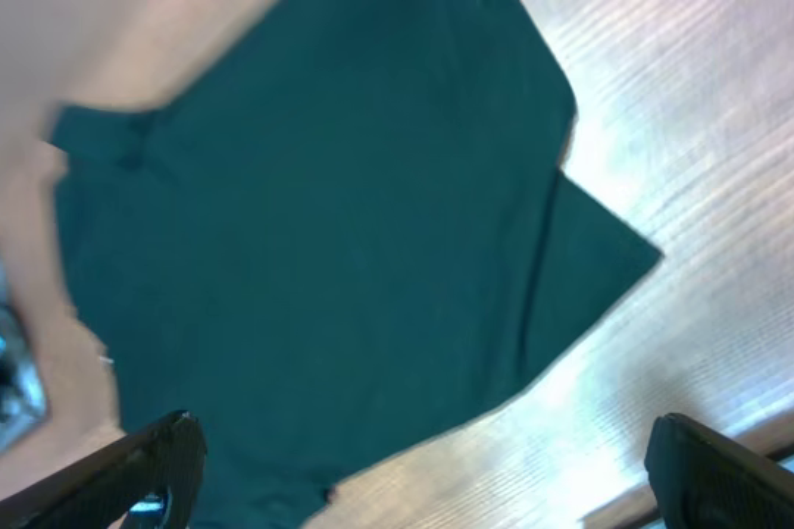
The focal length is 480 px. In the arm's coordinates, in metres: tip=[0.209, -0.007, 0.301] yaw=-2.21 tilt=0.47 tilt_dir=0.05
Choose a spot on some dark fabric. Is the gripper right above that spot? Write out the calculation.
Dark fabric: at (346, 259)
Where the gripper would land: (544, 280)
Offset right in the picture ≈ -0.188 m
Offset up in the picture ≈ 0.011 m
Picture right, in the arm's axes = (cos(yaw), sin(yaw)) = (cos(-2.21), sin(-2.21)) = (-0.597, -0.803)
Picture up, in the arm's axes = (-sin(yaw), cos(yaw)) = (0.803, -0.597)
Move = offset right · picture right + offset up · picture up = -0.188 · (-0.597, -0.803) + 0.011 · (0.803, -0.597) = (0.121, 0.144) m
Target = tip + move = (0.209, -0.007) + (0.121, 0.144) = (0.330, 0.137) m
Distance to move = √(0.121² + 0.144²) = 0.188 m
Lined up (within 0.02 m)? 0.188 ≥ 0.02, so no
